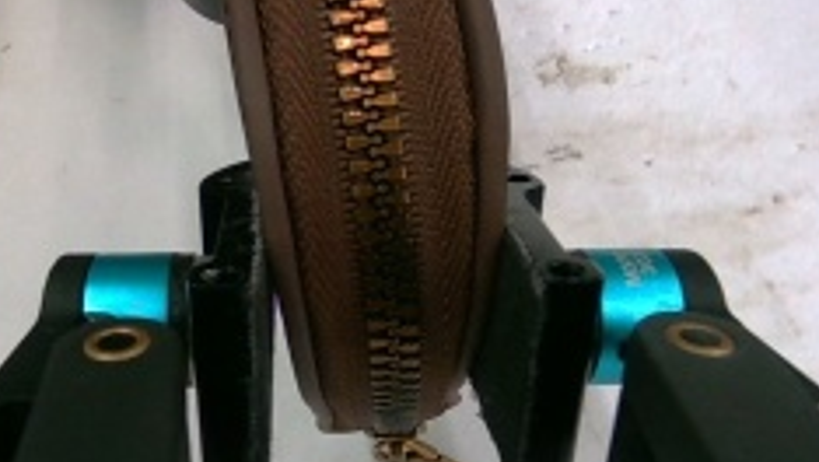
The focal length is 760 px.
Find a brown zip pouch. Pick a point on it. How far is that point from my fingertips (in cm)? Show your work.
Where the fingertips would meet: at (364, 309), depth ≈ 11.2 cm
Brown zip pouch: at (362, 43), depth ≈ 8.2 cm
Ahead = object depth - fingertip depth = 8.2 - 11.2 = -3.0 cm
Right of the fingertips ≈ -0.3 cm
Down from the fingertips ≈ -3.0 cm
Distance = sqrt(ahead^2 + right^2 + down^2) = sqrt((-3.0)^2 + (-0.3)^2 + (-3.0)^2) = 4.3 cm
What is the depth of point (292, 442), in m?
0.166
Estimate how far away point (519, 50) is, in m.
0.222
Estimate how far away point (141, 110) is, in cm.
23.0
